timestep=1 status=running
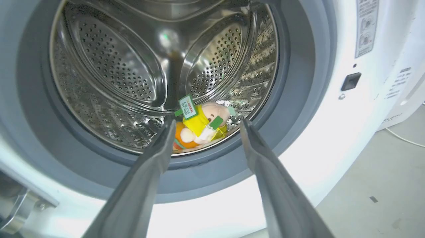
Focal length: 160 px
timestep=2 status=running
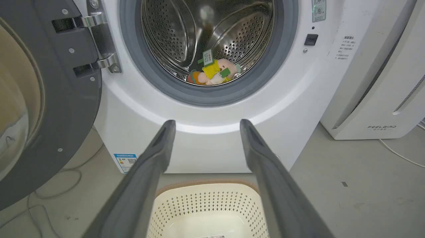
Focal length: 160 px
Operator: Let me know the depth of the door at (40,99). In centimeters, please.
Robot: 25.5 centimeters
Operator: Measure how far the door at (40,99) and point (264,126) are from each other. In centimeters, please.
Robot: 47.0 centimeters
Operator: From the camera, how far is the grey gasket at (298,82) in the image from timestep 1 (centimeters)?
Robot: 20.4 centimeters
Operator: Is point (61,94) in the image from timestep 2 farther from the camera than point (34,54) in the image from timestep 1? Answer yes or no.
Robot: yes
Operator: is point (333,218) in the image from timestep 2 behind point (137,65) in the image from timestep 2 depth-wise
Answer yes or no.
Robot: yes
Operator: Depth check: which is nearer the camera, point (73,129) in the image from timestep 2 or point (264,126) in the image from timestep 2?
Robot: point (73,129) in the image from timestep 2
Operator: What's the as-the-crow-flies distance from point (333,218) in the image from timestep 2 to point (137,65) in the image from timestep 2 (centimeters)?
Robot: 72.0 centimeters
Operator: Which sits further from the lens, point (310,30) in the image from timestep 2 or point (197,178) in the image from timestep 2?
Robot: point (197,178) in the image from timestep 2
